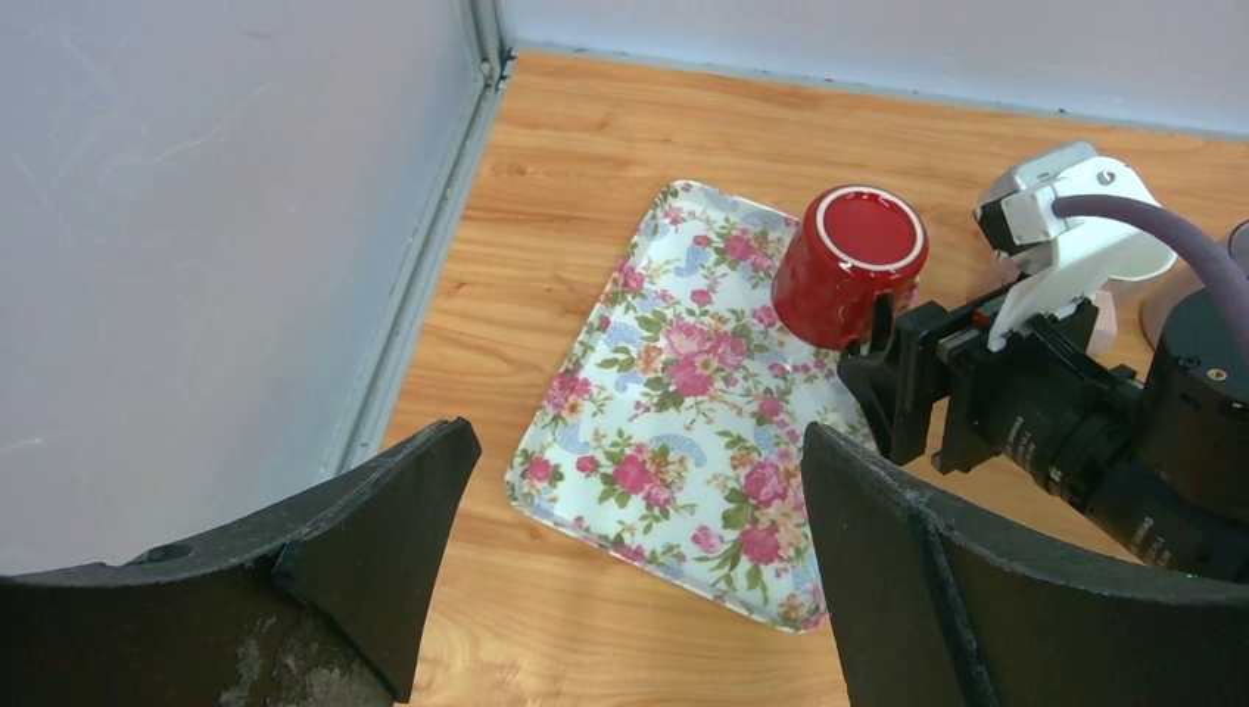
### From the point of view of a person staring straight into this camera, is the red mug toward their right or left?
left

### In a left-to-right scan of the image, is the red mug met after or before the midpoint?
after

